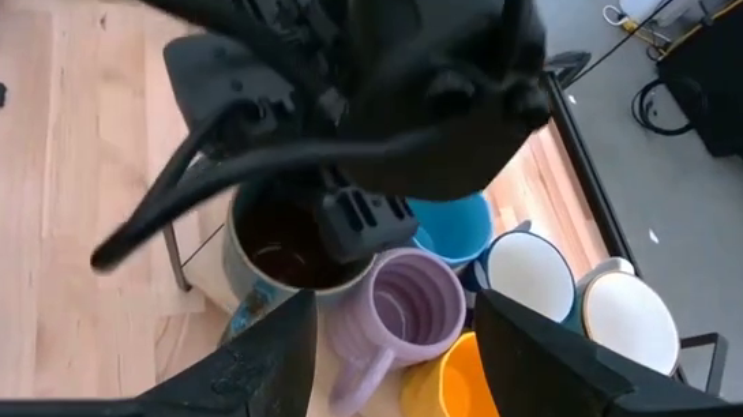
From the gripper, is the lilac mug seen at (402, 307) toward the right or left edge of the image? right
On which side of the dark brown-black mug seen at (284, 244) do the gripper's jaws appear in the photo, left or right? right
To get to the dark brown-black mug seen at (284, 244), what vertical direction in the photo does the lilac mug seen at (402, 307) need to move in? up
